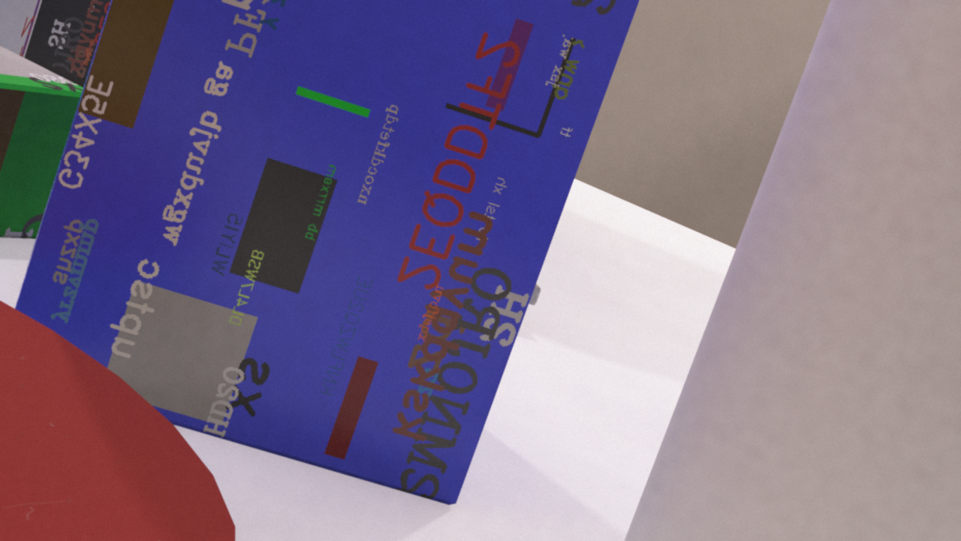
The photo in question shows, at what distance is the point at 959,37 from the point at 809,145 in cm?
2.7

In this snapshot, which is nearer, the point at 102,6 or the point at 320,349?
the point at 320,349

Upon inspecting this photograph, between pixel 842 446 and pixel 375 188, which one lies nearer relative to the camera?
pixel 842 446

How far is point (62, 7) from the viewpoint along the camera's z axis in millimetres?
568

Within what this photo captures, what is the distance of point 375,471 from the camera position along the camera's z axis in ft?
1.102

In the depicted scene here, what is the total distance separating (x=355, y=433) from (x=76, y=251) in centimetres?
5.0

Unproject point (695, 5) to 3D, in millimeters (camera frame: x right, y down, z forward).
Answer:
(328, -404, 3366)

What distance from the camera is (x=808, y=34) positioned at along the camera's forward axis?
129.49 inches

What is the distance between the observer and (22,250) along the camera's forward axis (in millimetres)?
396

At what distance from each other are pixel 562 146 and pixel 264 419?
0.061 meters

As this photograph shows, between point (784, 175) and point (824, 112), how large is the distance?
0.035ft

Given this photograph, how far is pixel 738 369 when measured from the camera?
0.278 m

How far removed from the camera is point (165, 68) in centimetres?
31.7

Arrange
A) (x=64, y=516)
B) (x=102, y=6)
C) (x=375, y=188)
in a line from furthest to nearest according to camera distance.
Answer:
(x=102, y=6)
(x=375, y=188)
(x=64, y=516)

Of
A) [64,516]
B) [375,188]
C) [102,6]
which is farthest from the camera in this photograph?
[102,6]

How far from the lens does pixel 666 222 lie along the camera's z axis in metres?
0.686

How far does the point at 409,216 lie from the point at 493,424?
76mm

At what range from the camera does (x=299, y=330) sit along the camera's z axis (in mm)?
329

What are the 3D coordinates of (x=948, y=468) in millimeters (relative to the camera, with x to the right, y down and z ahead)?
(54, 23, 256)

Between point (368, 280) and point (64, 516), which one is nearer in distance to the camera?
point (64, 516)

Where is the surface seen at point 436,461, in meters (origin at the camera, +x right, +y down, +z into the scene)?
(-0.007, 0.029, 0.337)

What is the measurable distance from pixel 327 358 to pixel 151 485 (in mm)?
72

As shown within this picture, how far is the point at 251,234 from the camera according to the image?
12.77 inches
